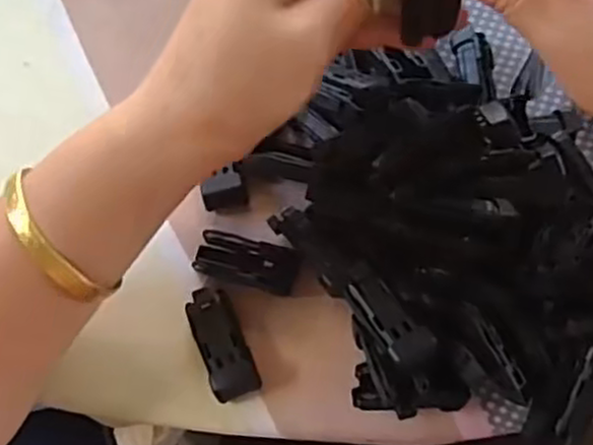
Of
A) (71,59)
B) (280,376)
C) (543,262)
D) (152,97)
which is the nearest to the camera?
(152,97)

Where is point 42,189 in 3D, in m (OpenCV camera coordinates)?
(-0.091, -0.012, 0.268)

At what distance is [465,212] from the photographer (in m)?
0.287

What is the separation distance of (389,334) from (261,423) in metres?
0.073

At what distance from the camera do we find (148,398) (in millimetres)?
323

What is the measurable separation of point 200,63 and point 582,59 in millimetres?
125

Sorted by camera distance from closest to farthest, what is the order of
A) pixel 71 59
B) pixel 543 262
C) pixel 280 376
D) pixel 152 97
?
pixel 152 97 < pixel 543 262 < pixel 280 376 < pixel 71 59

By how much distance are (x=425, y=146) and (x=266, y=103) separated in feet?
0.230

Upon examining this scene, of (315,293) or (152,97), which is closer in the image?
(152,97)

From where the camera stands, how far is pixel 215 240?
336mm

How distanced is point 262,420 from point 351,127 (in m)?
0.133

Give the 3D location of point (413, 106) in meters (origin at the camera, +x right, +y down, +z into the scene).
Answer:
(0.047, -0.047, 0.299)

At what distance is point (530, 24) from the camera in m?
0.242

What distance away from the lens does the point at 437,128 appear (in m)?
0.285

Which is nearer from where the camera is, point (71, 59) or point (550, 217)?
point (550, 217)

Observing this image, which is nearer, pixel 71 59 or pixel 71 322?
pixel 71 322

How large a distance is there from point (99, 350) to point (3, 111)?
0.459 ft

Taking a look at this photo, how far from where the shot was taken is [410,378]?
293 mm

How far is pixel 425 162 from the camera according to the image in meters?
0.283

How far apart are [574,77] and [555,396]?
0.437 ft

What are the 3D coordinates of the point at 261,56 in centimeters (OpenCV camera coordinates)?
(-1.1, -5.3, 23.8)

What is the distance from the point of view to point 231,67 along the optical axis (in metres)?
0.237

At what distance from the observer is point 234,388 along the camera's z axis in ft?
1.041
